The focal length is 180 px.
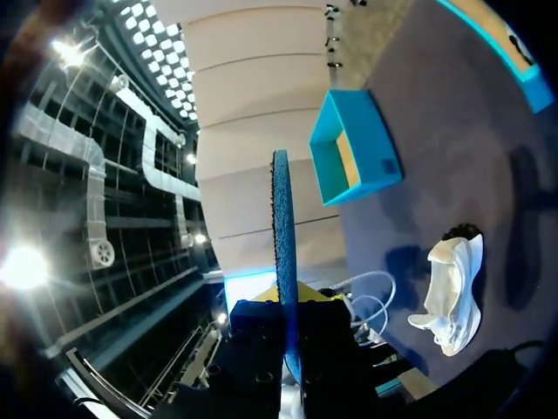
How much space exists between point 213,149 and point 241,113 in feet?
1.927

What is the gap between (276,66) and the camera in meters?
1.725

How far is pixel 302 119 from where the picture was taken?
2.028m

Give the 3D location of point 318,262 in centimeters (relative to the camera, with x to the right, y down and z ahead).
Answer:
(31.9, 55.3, 208.0)

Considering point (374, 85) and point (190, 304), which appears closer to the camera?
point (374, 85)

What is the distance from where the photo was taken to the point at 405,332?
0.451 metres

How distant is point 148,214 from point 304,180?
183.37 inches

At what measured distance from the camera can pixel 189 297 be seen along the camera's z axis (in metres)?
4.865

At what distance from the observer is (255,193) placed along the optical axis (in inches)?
74.24

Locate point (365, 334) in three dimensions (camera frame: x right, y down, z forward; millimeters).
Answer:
(1044, 1680, 2024)

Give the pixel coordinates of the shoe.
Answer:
(454, 292)

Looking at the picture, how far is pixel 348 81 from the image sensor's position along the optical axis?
1730 millimetres

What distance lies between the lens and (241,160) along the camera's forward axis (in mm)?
1825

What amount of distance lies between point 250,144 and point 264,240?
107.4cm

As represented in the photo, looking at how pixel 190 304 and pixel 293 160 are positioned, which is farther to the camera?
pixel 190 304

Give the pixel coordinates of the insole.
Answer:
[283,262]

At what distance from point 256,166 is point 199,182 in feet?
2.148

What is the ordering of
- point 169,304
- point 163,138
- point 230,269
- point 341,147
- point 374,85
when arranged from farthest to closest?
1. point 163,138
2. point 169,304
3. point 230,269
4. point 341,147
5. point 374,85

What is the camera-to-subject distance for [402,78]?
0.967 feet
